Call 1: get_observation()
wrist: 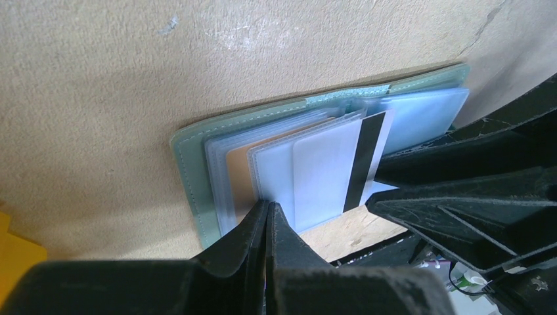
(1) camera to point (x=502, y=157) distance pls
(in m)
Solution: ~0.152 metres.
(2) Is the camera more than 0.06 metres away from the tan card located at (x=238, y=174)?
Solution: Yep.
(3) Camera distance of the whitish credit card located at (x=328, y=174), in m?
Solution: ~0.151 metres.
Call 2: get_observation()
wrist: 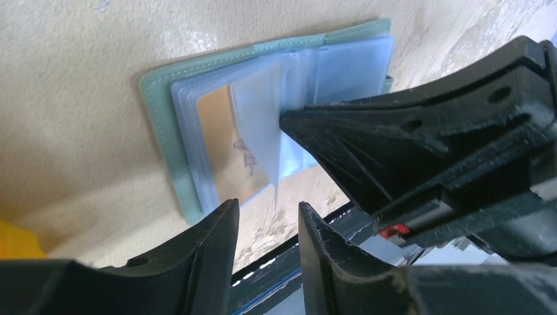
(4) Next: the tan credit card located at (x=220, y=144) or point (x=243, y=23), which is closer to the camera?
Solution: Point (x=243, y=23).
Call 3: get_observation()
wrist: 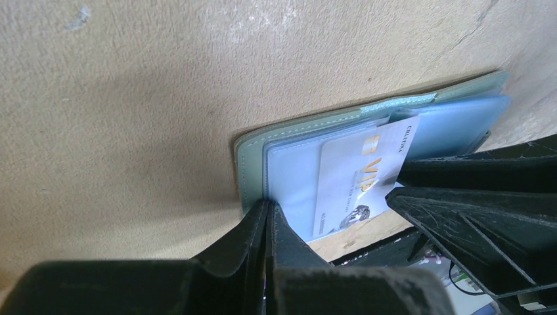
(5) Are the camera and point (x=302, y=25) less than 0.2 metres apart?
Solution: Yep.
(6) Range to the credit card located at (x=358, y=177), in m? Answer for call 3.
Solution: ~0.154 metres.
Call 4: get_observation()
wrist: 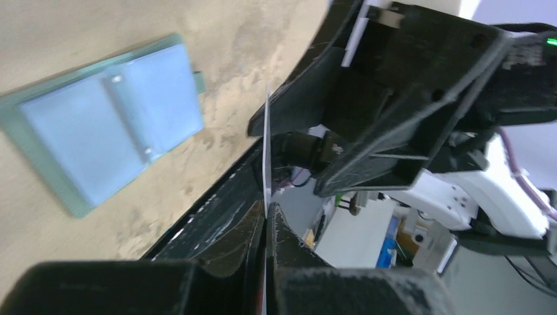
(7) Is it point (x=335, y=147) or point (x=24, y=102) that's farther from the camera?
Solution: Point (x=335, y=147).
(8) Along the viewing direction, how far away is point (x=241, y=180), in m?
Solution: ~0.441 metres.
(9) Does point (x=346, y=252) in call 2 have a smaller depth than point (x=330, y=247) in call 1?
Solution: Yep.
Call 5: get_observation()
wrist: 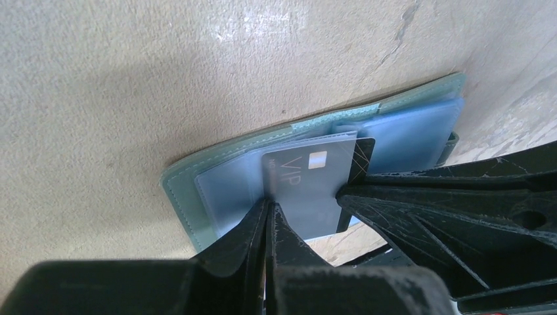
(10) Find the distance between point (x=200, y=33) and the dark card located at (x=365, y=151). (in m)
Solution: ~0.096 metres.
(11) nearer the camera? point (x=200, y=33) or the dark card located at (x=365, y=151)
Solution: Point (x=200, y=33).
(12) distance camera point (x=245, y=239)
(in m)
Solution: ~0.090 metres.
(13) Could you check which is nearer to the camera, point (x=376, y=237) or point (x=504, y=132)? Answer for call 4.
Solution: Point (x=504, y=132).
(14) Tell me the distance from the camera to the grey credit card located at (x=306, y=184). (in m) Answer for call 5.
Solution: ~0.147 metres.
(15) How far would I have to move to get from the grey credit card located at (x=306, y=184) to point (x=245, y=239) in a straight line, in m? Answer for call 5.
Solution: ~0.064 metres.
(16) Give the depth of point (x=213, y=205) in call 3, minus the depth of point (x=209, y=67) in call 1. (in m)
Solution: 0.040 metres.
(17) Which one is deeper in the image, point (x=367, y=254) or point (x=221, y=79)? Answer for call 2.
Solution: Point (x=221, y=79).
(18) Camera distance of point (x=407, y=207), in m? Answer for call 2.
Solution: ~0.139 metres.
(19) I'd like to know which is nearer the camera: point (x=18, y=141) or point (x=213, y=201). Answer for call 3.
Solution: Point (x=18, y=141).
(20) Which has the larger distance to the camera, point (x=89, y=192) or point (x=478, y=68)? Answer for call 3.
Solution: Point (x=478, y=68).
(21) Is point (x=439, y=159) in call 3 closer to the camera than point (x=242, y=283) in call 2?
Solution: Yep.
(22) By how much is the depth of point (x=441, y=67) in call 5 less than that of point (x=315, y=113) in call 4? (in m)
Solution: 0.073 metres.
